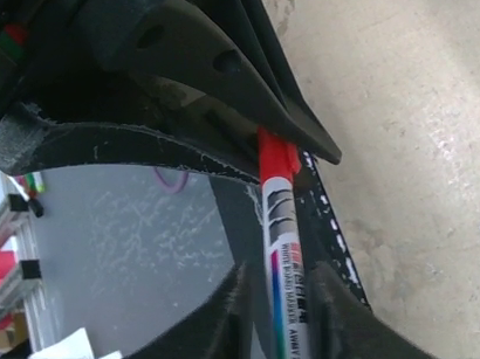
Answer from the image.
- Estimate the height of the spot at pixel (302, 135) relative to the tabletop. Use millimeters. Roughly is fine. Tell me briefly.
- It's 161 millimetres up.
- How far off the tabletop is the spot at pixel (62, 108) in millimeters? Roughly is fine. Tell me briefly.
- Its height is 244 millimetres.
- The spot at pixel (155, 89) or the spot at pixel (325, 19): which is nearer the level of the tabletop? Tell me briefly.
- The spot at pixel (325, 19) is lower.
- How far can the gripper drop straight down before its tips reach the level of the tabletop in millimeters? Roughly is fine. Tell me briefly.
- The drop is 192 millimetres.
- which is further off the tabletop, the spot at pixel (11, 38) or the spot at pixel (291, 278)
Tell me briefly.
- It's the spot at pixel (11, 38).
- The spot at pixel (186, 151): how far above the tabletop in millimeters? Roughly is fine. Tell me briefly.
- Its height is 198 millimetres.
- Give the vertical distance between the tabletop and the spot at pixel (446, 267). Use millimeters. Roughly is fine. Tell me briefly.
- It's 0 millimetres up.
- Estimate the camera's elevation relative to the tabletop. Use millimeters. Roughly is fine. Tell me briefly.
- It's 301 millimetres up.
